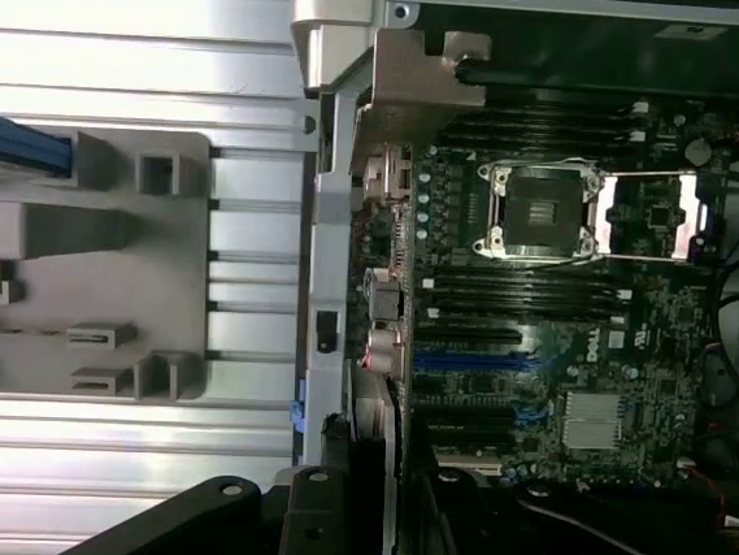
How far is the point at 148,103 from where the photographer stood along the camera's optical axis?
1.250 ft

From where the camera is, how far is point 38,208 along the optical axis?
253mm

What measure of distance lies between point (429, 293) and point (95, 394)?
0.26 m

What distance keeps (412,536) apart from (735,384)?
0.39 metres

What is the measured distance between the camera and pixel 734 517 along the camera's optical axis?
15.70 inches

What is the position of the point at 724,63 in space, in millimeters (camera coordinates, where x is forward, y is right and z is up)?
(312, 212, 128)

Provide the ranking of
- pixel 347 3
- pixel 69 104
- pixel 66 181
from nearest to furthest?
pixel 347 3
pixel 66 181
pixel 69 104

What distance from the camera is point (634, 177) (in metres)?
0.39

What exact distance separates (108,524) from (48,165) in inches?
11.44

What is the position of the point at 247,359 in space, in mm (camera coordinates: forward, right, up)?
(404, -97, -65)

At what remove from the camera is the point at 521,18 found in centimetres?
24.3

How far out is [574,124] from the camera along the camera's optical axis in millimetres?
380

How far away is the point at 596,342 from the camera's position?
0.40 meters

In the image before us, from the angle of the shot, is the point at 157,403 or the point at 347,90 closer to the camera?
the point at 347,90

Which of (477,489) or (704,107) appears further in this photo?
(704,107)

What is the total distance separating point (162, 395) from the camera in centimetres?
36.7

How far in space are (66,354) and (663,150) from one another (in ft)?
1.58

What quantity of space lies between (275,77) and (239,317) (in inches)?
7.35

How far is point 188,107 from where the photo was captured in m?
0.38

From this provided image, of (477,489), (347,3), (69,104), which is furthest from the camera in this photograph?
(69,104)

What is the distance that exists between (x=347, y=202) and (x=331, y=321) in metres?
0.06

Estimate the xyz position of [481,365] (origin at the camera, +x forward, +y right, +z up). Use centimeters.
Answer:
(39.4, 8.5, -6.8)
